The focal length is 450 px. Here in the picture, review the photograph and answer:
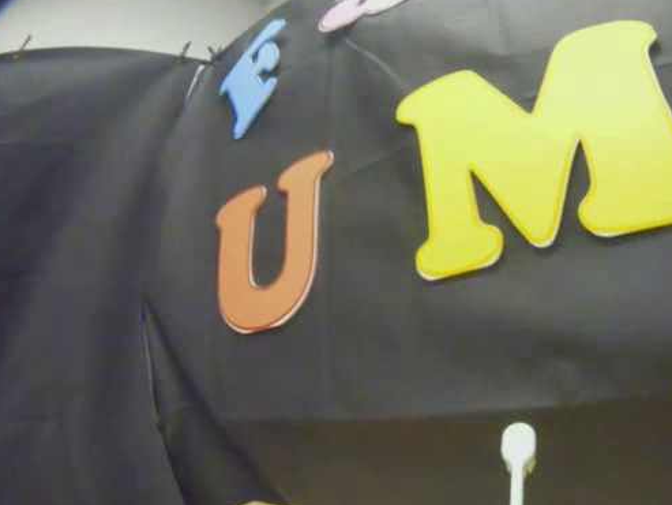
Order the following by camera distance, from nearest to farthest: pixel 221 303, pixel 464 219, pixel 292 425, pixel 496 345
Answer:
1. pixel 496 345
2. pixel 464 219
3. pixel 292 425
4. pixel 221 303

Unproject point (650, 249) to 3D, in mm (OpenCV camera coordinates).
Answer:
(288, -15, 331)

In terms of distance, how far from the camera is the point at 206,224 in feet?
2.96

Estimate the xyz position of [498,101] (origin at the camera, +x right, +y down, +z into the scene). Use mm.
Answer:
(184, -226, 504)

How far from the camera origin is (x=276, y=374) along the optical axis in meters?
0.65

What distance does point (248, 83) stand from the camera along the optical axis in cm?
97.3

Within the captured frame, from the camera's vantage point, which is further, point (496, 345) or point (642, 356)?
point (496, 345)

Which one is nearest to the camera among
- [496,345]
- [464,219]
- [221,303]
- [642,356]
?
[642,356]

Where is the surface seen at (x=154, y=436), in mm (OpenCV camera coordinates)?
(-448, 407, 845)

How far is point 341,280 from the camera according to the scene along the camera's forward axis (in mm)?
599

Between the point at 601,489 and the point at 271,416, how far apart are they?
19.37 inches

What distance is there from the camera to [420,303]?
503 mm

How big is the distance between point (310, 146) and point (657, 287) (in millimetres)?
586

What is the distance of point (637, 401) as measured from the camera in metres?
0.30

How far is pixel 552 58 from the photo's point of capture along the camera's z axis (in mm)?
463

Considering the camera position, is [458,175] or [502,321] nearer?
[502,321]

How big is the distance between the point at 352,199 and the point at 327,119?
0.20 m

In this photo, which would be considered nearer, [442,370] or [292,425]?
[442,370]

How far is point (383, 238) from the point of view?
1.866 ft

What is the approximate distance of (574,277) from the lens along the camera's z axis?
0.38 metres

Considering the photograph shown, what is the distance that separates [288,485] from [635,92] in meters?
0.78

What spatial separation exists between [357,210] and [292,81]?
434mm

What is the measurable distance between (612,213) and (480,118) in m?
0.23
